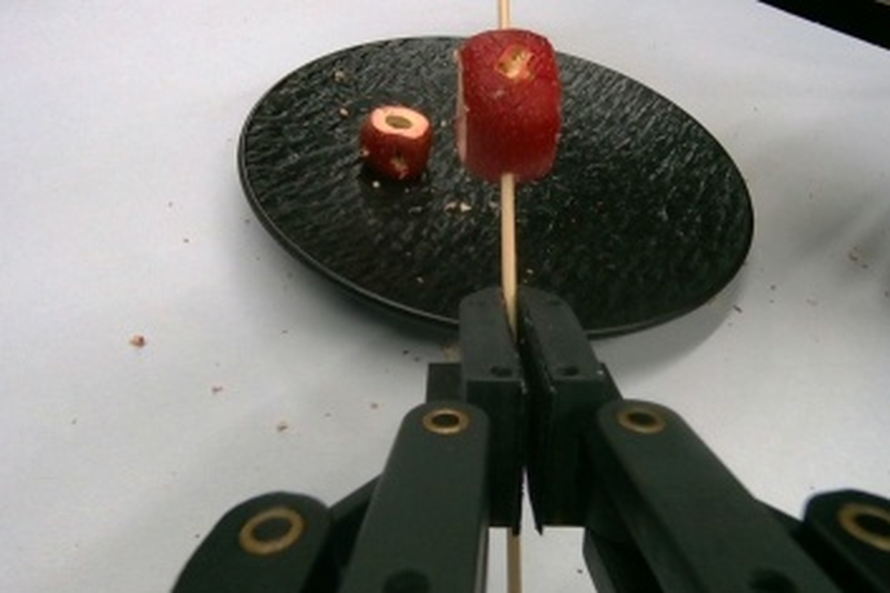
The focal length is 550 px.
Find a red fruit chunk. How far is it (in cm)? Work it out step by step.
Location: (508, 117)
Edge pixels: (460, 105), (560, 105)
Apparent size = 560 - 460 = 100 px
True size: about 1.6 cm
Depth = focal length * true size / apparent size = 550 * 1.6 / 100 = 8.8 cm
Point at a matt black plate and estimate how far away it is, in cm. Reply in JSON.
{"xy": [634, 218], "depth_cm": 22.2}
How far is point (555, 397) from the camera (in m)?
0.074
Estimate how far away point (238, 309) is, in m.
0.184
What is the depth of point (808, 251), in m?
0.240
